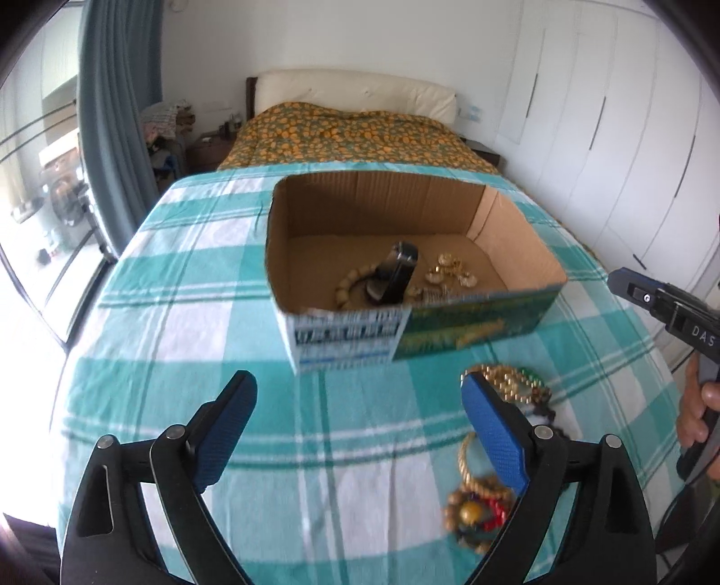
between the spot at pixel (429, 218) and the spot at pixel (470, 110) which is further from camera
A: the spot at pixel (429, 218)
B: the spot at pixel (470, 110)
B
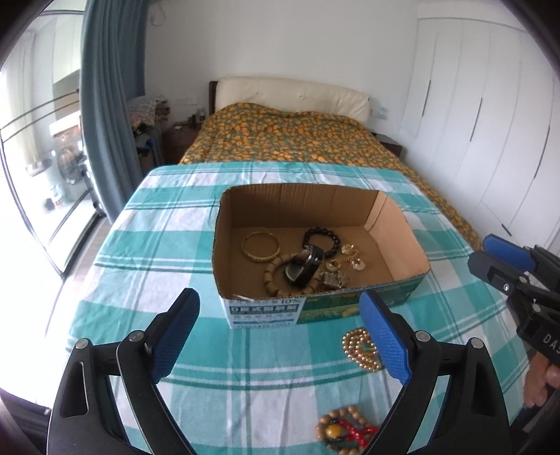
between the spot at pixel (187, 71) and the spot at pixel (398, 151) which is further from camera
A: the spot at pixel (187, 71)
B: the spot at pixel (398, 151)
B
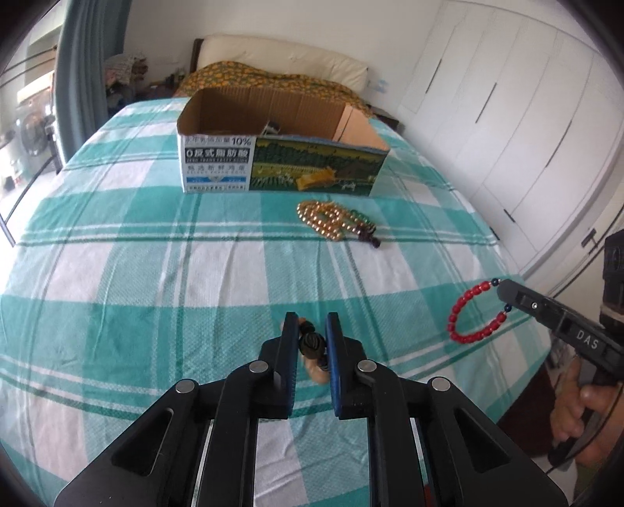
between the spot at pixel (467, 162) and the spot at pixel (344, 139) which is further from camera
A: the spot at pixel (344, 139)
B: the spot at pixel (467, 162)
B
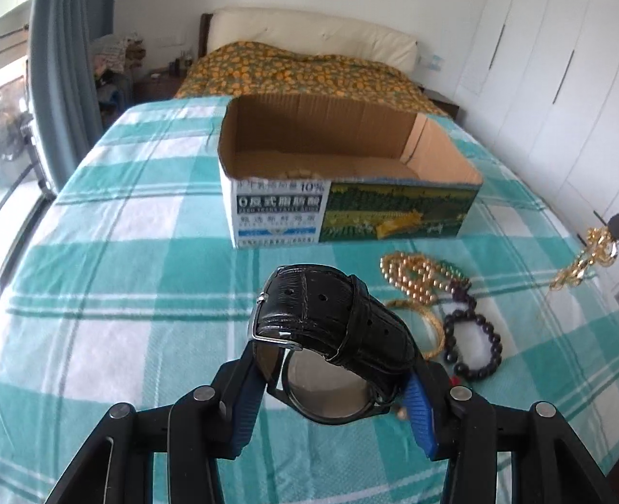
between the spot at pixel (207, 373) and the spot at pixel (209, 418) which is further from camera
A: the spot at pixel (207, 373)
B: the spot at pixel (209, 418)
A
